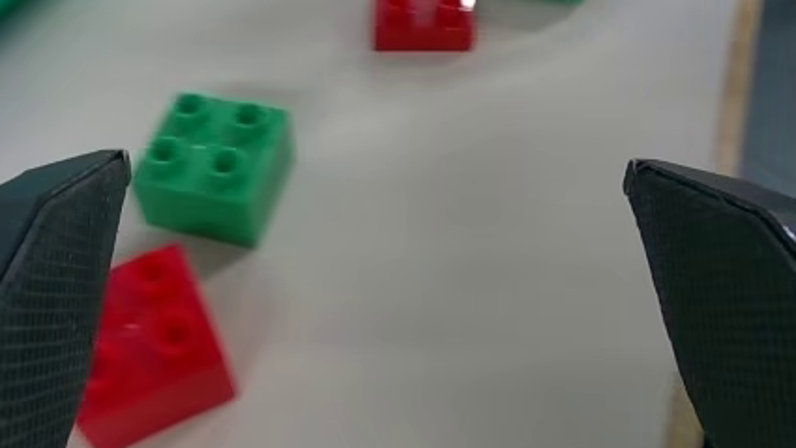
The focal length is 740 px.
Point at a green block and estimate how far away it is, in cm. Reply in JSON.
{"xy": [216, 167], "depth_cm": 18.4}
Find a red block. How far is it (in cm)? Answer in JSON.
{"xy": [162, 370], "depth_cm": 14.8}
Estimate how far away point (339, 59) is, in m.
0.233
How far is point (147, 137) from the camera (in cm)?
21.6
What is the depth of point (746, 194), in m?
0.082
